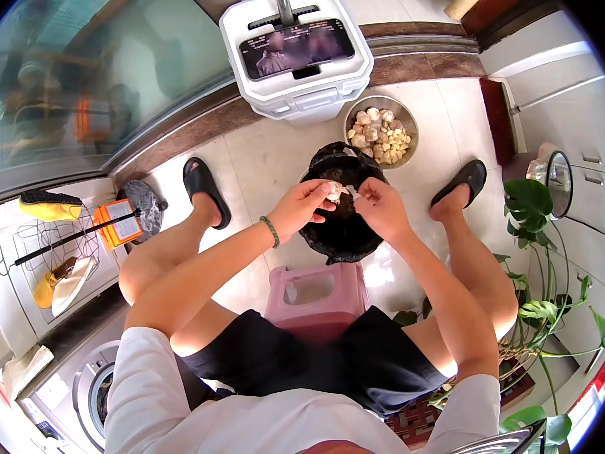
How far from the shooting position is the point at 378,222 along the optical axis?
35.7 centimetres

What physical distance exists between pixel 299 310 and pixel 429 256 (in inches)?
15.64

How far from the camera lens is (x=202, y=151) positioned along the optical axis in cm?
77.1

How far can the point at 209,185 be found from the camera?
77.2cm

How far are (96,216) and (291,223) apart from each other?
86.5 centimetres

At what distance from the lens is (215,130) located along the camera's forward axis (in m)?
0.729

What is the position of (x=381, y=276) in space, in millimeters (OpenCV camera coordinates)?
(414, 255, 1142)

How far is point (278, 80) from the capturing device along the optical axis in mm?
289

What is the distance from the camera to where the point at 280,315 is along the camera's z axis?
1.954ft

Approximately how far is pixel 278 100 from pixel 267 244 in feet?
0.713

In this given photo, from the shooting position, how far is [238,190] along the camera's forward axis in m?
0.790

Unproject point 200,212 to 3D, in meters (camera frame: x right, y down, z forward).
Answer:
(-0.317, -0.048, 0.681)

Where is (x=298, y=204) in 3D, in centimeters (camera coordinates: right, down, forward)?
(-0.6, -3.5, 36.2)

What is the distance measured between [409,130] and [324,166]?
314 mm

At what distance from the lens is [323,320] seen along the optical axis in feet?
1.740

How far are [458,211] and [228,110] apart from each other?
817mm

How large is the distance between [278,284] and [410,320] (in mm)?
572

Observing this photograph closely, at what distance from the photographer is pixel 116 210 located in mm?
682
